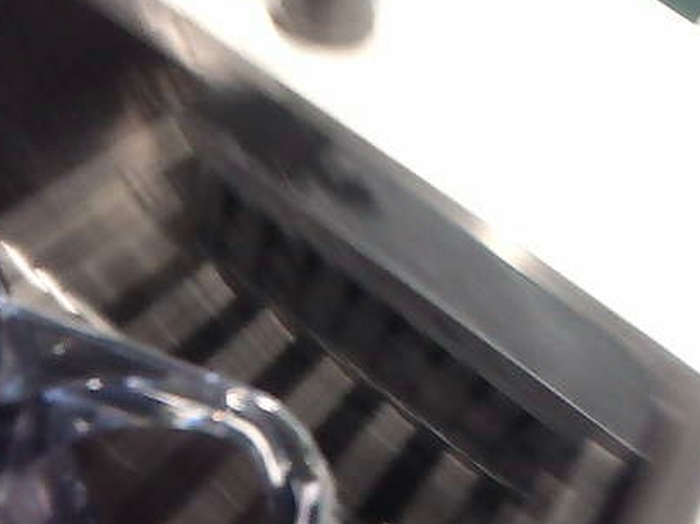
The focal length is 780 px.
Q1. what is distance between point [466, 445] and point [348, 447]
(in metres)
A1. 0.046 m

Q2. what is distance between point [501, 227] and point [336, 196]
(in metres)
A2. 0.068 m

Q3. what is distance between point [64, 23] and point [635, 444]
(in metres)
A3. 0.273 m

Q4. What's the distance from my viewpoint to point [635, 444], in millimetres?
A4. 252 mm

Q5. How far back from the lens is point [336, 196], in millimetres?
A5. 284 mm

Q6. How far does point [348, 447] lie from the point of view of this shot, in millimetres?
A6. 306 mm

